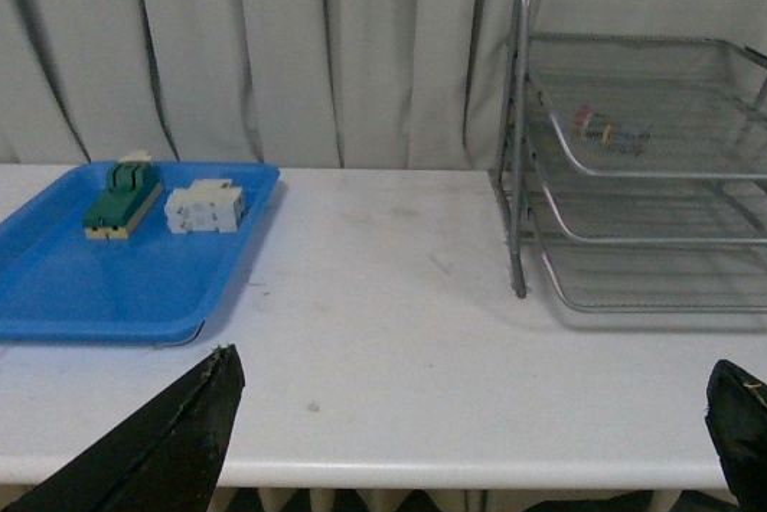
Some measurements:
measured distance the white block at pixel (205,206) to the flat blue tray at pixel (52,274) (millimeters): 157
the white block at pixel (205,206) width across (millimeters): 82
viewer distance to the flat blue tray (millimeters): 557
